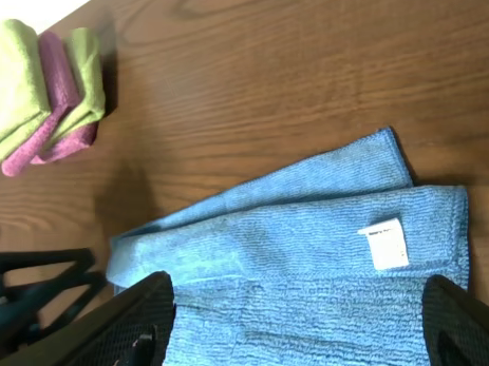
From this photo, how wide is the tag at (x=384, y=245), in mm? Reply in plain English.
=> Maybe 21 mm.
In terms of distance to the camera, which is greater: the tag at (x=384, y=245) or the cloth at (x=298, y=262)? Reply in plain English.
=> The cloth is more distant.
